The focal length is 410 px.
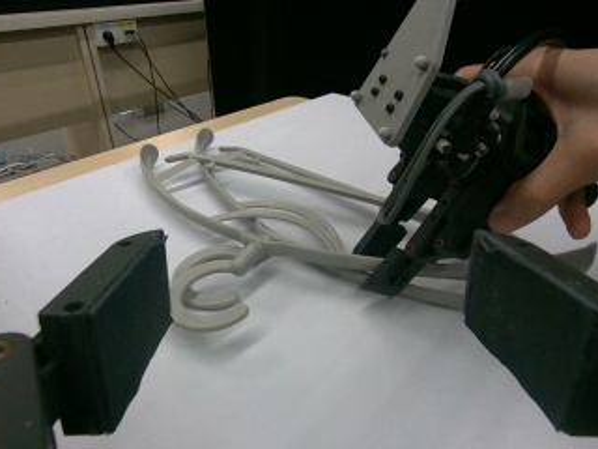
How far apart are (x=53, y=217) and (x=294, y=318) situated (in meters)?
0.25

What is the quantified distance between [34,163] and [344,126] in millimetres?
1867

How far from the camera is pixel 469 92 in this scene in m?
0.18

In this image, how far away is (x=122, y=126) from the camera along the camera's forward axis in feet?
6.27

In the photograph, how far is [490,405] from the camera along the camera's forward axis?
8.52 inches

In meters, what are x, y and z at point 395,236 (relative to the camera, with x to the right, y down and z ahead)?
(0.065, 0.008, 0.276)

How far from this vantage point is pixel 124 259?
82mm

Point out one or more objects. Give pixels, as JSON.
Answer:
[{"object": "hangers", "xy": [262, 225]}]

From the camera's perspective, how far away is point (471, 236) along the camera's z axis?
22.3 cm

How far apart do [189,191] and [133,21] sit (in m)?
1.37

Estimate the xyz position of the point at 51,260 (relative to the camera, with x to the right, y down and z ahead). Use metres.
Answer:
(-0.196, 0.029, 0.312)

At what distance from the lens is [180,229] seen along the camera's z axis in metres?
0.35

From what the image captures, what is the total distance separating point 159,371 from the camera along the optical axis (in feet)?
0.75

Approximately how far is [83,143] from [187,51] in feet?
2.05

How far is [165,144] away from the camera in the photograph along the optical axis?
0.56 meters

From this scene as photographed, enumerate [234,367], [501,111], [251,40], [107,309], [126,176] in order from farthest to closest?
1. [251,40]
2. [126,176]
3. [234,367]
4. [501,111]
5. [107,309]

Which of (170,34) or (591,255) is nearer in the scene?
(591,255)

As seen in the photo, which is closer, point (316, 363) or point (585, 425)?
point (585, 425)
